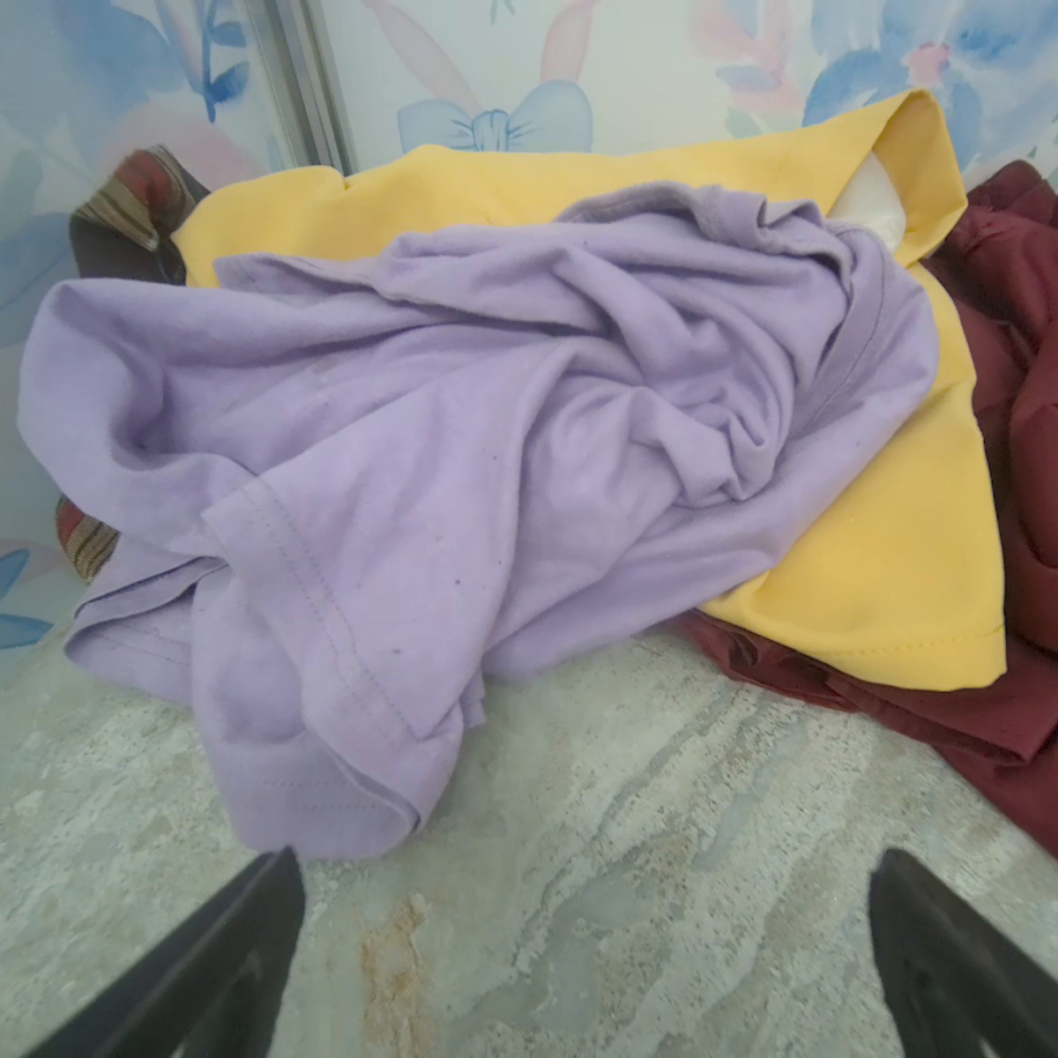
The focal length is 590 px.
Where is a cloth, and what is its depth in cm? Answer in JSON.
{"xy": [435, 460], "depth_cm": 19.5}
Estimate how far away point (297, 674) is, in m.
0.178
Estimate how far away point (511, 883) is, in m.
0.180
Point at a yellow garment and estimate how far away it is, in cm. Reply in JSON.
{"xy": [882, 597], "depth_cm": 19.1}
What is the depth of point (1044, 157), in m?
0.350
